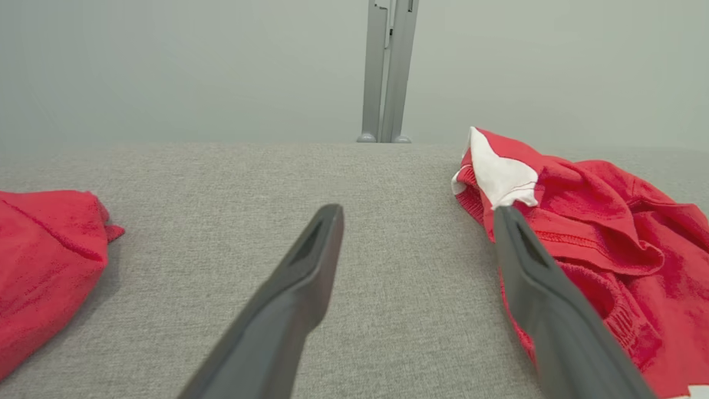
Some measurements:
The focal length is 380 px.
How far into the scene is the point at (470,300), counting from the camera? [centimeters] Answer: 22.6 cm
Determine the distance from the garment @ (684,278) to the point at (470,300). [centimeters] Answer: 15.0 cm
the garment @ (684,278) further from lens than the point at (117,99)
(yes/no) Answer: no
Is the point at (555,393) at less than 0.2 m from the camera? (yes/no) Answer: yes
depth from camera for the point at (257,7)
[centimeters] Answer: 59.6 cm
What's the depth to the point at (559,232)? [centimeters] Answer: 22.4 cm
